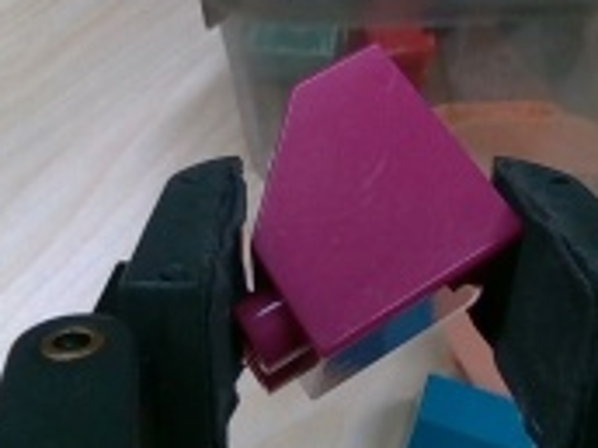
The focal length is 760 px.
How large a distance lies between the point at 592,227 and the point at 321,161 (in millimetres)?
34

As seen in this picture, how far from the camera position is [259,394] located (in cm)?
23.7

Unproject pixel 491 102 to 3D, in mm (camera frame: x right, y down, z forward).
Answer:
(50, -31, 193)

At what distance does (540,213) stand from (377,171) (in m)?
0.02

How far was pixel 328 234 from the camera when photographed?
0.09 m

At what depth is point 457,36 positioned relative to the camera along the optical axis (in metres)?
0.16

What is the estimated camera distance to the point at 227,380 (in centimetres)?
8.6

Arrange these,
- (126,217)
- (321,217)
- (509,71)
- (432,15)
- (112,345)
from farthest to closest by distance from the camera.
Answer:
(126,217) > (509,71) > (432,15) > (321,217) > (112,345)

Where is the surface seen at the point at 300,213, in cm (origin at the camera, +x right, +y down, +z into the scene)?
(0.0, -0.1, 9.5)

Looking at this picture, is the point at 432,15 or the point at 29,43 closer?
the point at 432,15

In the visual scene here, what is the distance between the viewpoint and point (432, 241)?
91 millimetres

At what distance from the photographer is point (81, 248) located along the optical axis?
0.26 meters

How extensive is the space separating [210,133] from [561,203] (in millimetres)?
202

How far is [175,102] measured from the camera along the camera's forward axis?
285 millimetres

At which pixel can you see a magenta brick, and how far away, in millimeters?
(366,192), 95 millimeters

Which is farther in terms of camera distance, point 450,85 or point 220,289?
point 450,85

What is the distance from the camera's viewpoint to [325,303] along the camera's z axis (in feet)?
0.29

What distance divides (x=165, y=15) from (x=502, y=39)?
0.18 meters
